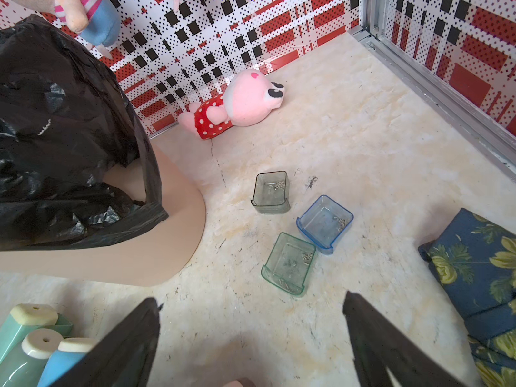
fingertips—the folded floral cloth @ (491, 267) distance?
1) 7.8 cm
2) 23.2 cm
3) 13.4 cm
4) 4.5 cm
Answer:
2
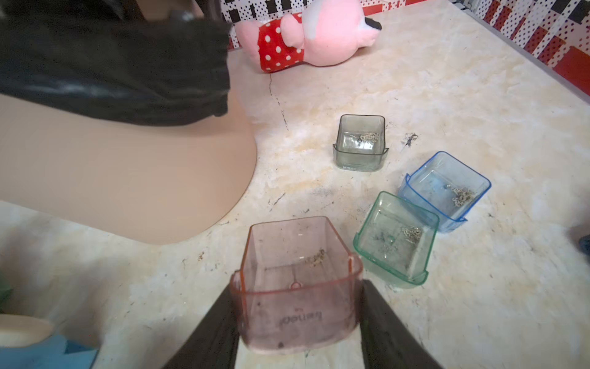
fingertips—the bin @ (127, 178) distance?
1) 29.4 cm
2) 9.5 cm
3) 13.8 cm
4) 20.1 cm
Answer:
3
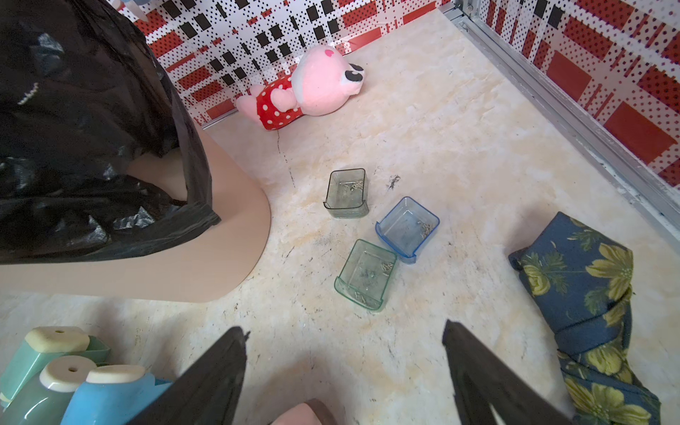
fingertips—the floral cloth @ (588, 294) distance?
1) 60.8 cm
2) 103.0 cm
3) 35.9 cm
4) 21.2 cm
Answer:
4
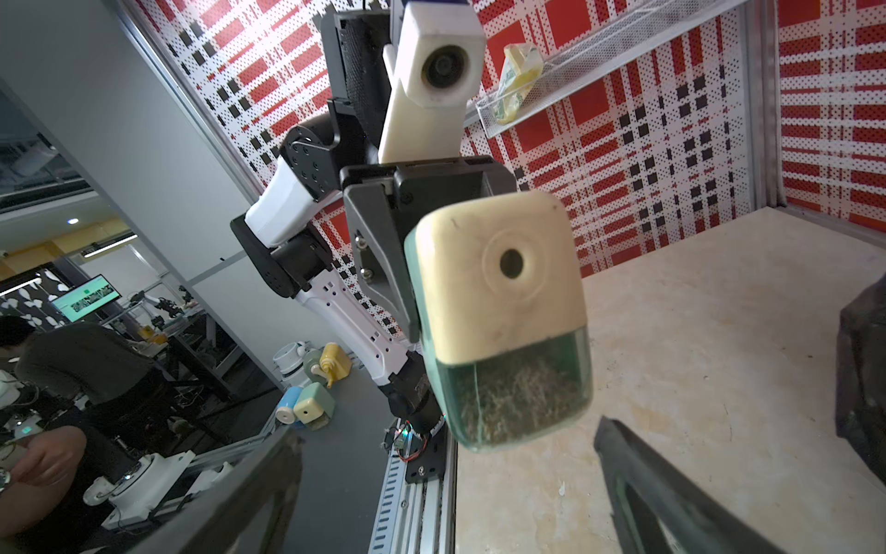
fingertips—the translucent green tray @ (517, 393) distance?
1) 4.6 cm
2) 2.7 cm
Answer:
2
